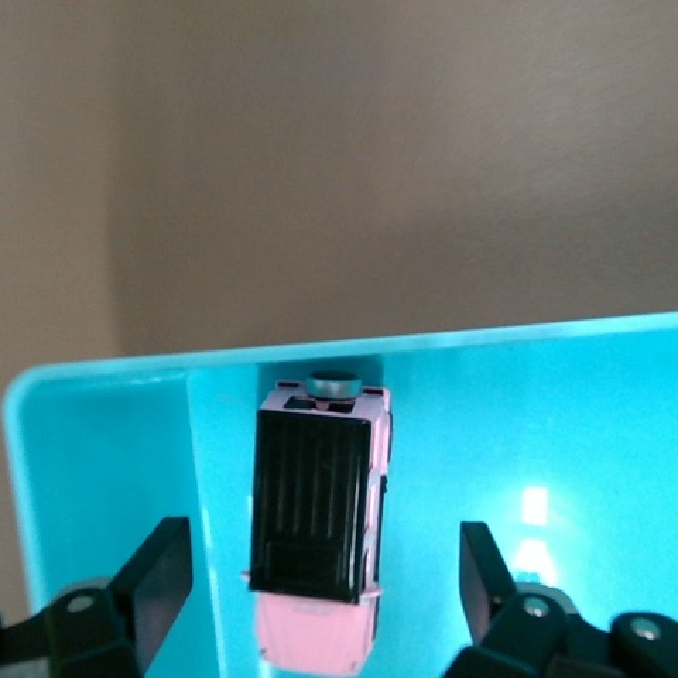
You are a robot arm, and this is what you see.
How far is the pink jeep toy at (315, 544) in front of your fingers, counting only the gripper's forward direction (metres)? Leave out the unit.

0.025

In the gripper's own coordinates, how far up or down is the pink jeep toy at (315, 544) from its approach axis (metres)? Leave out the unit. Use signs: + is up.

-0.014

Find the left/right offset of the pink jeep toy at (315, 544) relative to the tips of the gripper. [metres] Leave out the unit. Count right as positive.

-0.006

